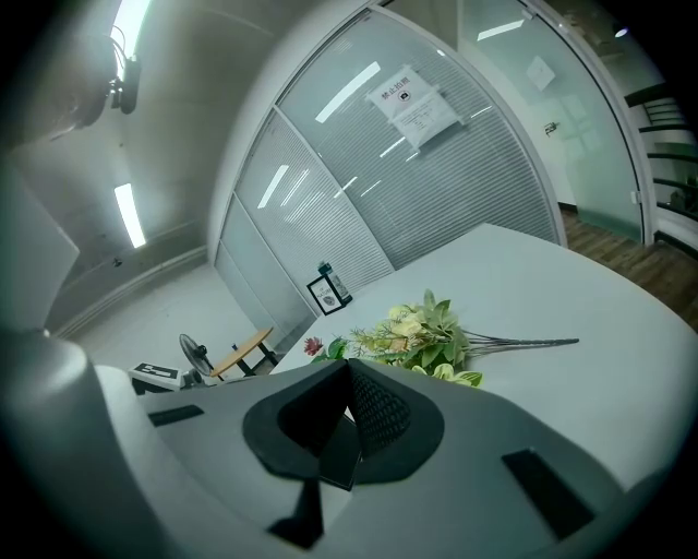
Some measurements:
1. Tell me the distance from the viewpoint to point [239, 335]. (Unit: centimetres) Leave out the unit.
297.6
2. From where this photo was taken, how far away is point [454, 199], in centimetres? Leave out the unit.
79.1
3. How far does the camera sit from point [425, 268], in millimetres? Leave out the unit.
631
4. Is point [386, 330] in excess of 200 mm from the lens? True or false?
true
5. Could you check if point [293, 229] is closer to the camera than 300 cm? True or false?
true
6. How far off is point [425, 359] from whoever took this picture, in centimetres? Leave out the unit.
20.1
